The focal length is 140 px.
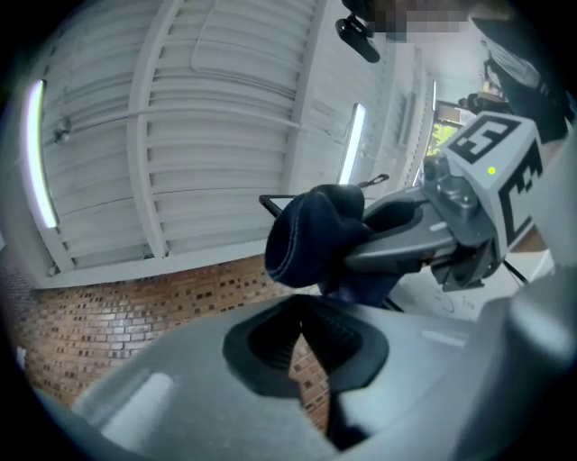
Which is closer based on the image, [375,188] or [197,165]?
[197,165]

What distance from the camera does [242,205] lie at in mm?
1472

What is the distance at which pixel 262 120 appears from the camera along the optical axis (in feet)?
3.67

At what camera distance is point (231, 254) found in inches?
55.39

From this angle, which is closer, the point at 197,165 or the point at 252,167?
the point at 197,165

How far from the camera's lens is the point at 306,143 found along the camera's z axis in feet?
4.87

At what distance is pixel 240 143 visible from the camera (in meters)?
1.14

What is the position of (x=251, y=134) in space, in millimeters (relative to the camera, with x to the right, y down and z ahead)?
(-437, -939, 1145)

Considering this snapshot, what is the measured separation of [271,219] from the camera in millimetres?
1775

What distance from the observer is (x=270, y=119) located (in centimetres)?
102.5

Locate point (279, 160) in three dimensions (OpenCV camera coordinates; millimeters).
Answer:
(-186, -781, 1432)

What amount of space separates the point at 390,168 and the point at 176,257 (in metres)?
4.36

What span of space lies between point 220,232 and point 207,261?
378 millimetres

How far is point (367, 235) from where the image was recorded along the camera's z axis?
0.385 ft

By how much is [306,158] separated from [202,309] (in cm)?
186.2

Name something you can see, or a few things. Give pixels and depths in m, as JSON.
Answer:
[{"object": "cloth", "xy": [311, 235], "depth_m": 0.097}]

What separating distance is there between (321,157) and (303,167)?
0.32 metres

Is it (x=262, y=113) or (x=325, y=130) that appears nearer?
(x=262, y=113)
